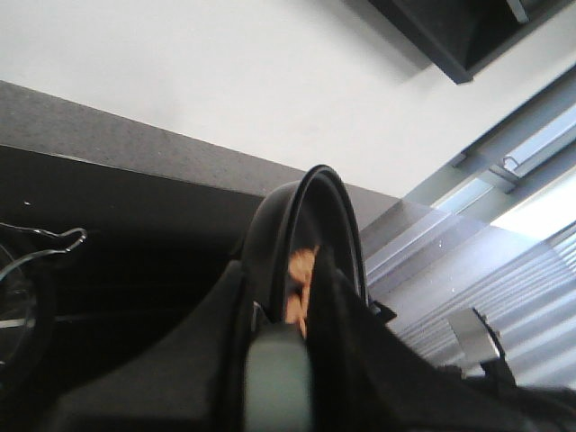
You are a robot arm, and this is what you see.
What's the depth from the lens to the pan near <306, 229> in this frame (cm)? The pan near <306, 229> is at a depth of 28.6 cm.
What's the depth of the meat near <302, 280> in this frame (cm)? The meat near <302, 280> is at a depth of 25.2 cm.
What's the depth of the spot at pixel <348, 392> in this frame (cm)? The spot at pixel <348, 392> is at a depth of 7.5 cm.
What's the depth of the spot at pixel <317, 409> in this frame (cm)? The spot at pixel <317, 409> is at a depth of 8.8 cm.
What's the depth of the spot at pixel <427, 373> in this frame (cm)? The spot at pixel <427, 373> is at a depth of 7.2 cm.
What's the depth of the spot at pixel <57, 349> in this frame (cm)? The spot at pixel <57, 349> is at a depth of 33.9 cm.
